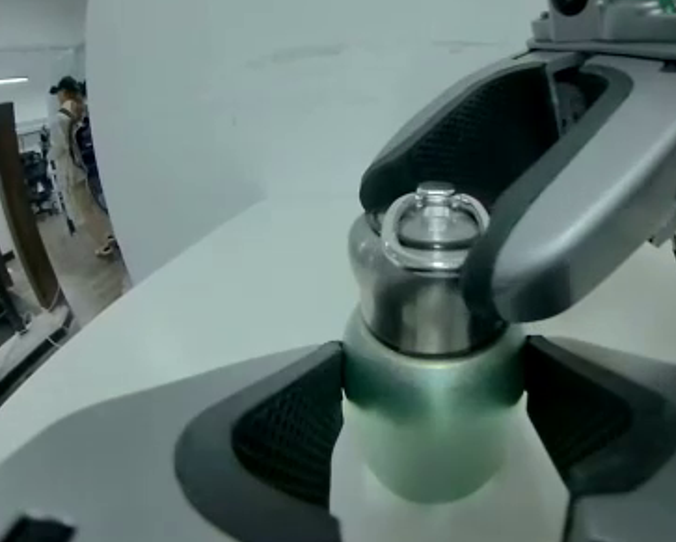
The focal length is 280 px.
Tell me if the point at (270, 254) is farther away than the point at (408, 343).
Yes.
Tell me if the pale green bottle at (427, 433) is farther away than the point at (324, 159).
No.
Tell me if the point at (431, 0) is farther away than the point at (611, 34).
Yes.
